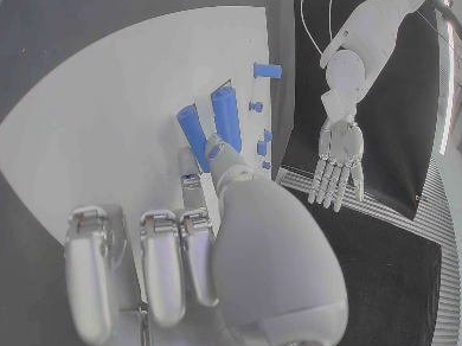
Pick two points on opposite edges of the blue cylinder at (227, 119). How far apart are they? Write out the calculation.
Actual span ≈ 2.4 cm
Opposite edges: (215, 121), (238, 118)
Apparent span = √((238 - 215)² + (121 - 118)²) = 23 px
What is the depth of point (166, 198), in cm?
14.3
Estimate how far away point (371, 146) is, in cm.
69.6
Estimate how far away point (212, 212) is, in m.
0.215
